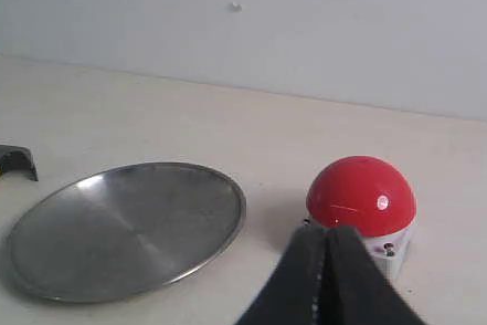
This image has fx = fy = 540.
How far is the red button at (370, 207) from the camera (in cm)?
44.8
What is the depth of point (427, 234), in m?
0.487
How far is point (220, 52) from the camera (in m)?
0.814
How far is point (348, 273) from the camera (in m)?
0.094
